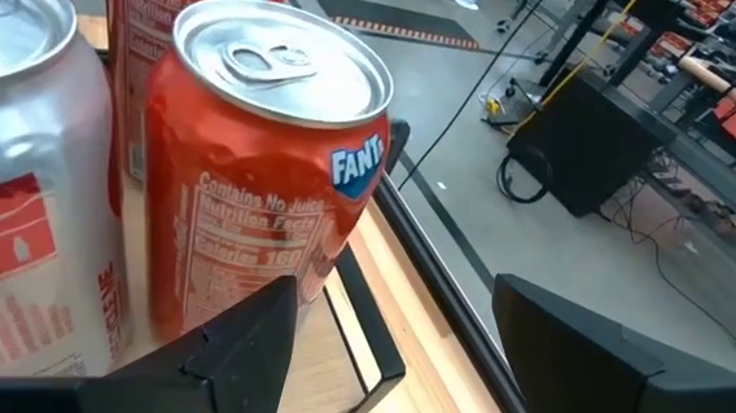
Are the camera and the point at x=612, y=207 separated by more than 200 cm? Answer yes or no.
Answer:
yes
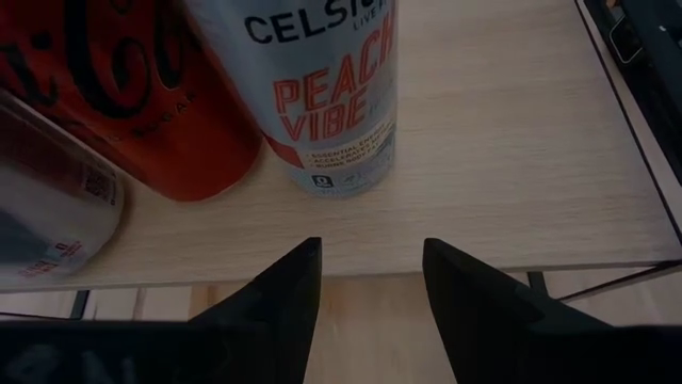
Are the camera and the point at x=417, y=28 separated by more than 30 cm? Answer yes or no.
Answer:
no
